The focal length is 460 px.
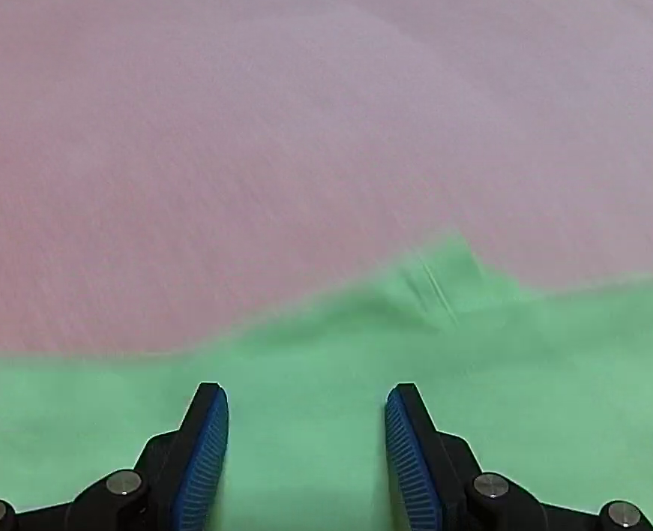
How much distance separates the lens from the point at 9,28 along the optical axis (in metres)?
0.228

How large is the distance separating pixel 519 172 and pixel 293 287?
0.316ft

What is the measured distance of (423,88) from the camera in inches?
7.30

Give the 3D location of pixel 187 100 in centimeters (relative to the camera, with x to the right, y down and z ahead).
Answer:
(-5.4, -6.6, 16.9)

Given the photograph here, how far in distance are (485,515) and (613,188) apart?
147mm

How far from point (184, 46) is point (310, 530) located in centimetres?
20.7

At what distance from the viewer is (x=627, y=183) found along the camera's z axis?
0.534 feet

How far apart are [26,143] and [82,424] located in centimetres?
12.0

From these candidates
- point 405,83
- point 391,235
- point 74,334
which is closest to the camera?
point 74,334

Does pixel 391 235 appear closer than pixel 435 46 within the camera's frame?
Yes

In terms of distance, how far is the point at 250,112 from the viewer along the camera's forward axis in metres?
0.166

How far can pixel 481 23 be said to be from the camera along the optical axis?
24.0 centimetres

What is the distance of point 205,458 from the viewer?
89mm

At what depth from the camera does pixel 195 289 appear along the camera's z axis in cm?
12.0

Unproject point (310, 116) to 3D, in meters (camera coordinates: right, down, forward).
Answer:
(-0.005, -0.056, 0.166)

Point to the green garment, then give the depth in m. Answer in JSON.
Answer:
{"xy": [566, 372], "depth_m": 0.119}

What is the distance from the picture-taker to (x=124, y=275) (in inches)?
4.74

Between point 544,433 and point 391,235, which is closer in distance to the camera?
point 544,433
